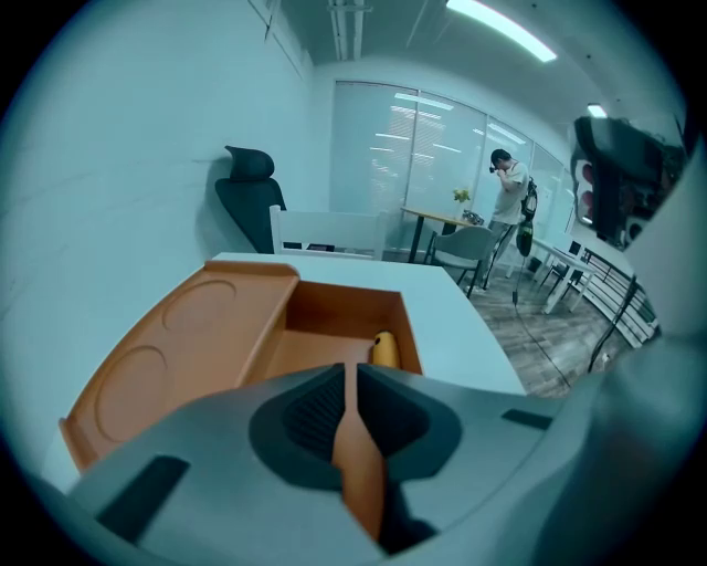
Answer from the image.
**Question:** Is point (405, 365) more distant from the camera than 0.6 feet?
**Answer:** nope

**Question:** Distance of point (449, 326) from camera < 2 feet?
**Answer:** yep

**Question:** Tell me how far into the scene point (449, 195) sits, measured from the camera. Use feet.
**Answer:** Roughly 7 feet from the viewpoint.

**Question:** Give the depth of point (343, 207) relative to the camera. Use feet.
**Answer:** Around 8 feet.

